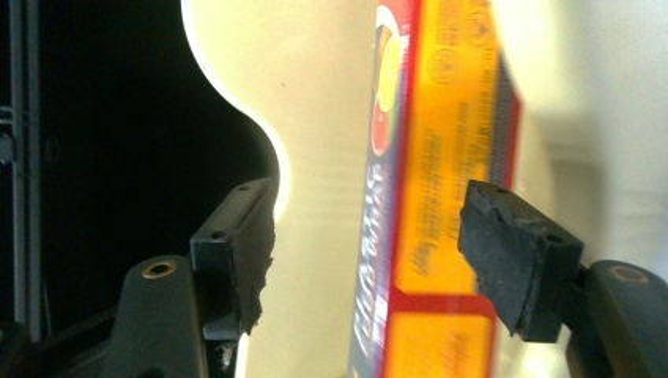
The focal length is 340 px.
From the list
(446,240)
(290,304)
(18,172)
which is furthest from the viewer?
(18,172)

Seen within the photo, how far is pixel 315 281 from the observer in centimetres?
25.0

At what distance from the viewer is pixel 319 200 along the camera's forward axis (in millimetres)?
238

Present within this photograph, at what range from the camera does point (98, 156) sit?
704 millimetres

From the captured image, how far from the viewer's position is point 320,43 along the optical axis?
203 millimetres

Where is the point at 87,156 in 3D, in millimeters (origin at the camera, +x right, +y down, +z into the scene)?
(-502, -65, 694)

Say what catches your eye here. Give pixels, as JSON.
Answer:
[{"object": "box", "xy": [441, 196]}]

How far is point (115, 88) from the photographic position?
2.303ft

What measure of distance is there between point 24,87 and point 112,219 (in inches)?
11.45

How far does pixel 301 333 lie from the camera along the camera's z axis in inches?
10.10

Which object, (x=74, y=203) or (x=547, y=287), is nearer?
(x=547, y=287)

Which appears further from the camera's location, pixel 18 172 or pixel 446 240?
pixel 18 172

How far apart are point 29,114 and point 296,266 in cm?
68.5

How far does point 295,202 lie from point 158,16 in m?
0.704

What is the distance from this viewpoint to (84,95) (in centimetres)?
67.4

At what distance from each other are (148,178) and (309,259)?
65.1 cm

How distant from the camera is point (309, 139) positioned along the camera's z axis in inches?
8.77

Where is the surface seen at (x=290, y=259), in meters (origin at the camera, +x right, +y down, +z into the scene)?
(-0.030, 0.050, 0.243)
